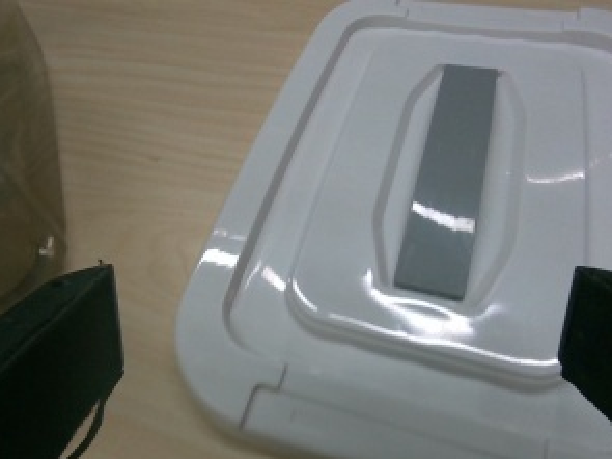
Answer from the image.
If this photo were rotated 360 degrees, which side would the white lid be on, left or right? right
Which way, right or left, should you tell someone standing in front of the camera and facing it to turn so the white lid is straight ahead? left
